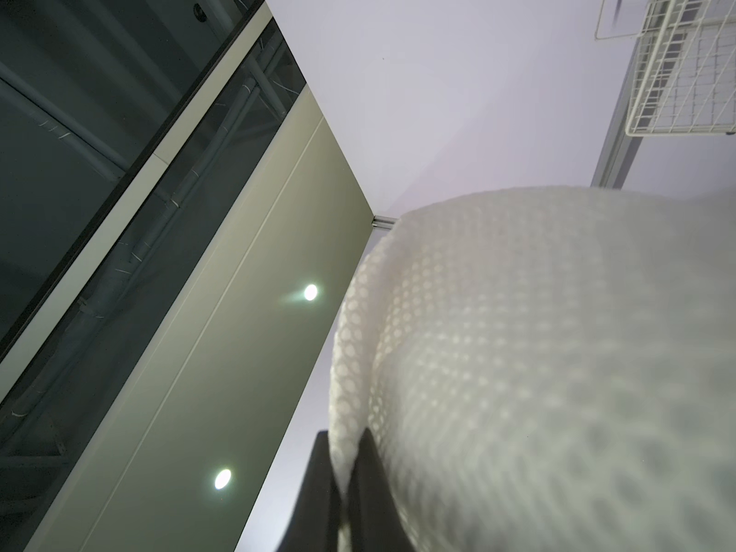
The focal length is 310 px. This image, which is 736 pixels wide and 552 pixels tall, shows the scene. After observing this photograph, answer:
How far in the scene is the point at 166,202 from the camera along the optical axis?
1.597 metres

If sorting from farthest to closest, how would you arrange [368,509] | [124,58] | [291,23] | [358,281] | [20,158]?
[124,58]
[20,158]
[291,23]
[358,281]
[368,509]

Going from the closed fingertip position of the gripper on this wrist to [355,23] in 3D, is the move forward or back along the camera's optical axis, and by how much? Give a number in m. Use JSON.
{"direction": "forward", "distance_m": 0.410}

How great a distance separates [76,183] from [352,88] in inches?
61.38

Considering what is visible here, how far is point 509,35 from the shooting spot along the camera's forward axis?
44.1 cm

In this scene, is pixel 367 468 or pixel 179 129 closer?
pixel 367 468

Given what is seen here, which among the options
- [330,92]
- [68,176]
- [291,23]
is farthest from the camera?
[68,176]

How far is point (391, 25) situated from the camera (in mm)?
487

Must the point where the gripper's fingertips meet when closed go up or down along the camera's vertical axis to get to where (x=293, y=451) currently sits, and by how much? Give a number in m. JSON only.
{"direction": "down", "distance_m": 0.376}

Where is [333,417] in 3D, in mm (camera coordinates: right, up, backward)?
(-10, -36, -86)

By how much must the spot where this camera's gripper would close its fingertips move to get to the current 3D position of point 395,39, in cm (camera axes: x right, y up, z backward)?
(5.1, 41.0, -40.9)

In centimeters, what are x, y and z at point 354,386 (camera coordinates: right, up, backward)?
(-0.4, -3.0, -9.0)

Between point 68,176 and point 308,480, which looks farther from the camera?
point 68,176

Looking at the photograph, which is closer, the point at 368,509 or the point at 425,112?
the point at 368,509

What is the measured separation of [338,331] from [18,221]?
6.317 ft

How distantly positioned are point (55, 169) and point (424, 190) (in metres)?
1.679

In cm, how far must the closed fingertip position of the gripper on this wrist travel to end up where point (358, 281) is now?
5.0

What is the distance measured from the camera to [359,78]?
0.597 m

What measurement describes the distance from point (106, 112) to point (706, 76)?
203.9 centimetres

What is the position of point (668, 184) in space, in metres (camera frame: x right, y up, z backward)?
(0.481, 0.139, -0.543)

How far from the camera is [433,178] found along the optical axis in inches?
29.69

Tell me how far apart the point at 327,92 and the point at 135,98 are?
1473 mm

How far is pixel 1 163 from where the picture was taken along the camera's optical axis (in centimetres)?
115.9

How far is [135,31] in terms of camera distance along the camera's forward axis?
1434 mm

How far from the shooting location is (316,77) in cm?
63.4

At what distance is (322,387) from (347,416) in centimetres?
81.3

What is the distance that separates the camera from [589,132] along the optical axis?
0.519 metres
